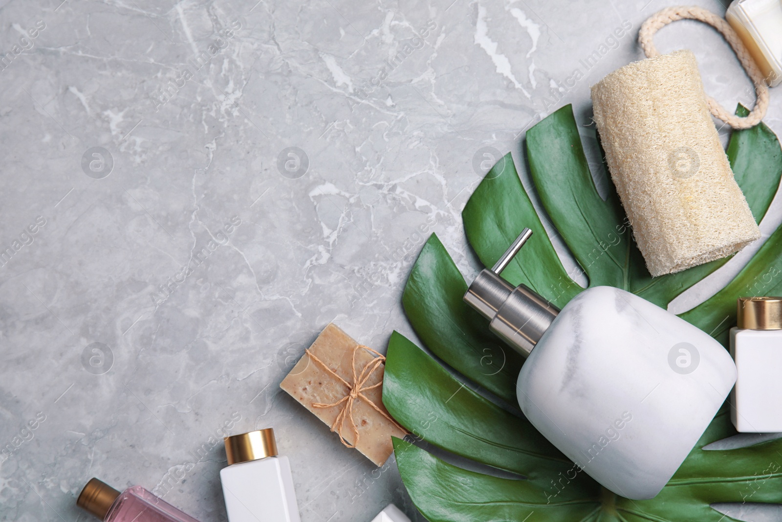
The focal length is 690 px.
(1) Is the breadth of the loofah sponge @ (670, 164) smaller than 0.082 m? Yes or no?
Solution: yes
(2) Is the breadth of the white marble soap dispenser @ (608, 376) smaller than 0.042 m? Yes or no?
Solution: no
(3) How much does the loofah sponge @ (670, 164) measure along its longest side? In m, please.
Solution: 0.116 m
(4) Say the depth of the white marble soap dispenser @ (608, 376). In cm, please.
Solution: 33.6 cm
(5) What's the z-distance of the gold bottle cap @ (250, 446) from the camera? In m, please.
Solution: 0.391 m
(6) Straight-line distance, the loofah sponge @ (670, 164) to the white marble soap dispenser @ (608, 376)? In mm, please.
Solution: 125 mm
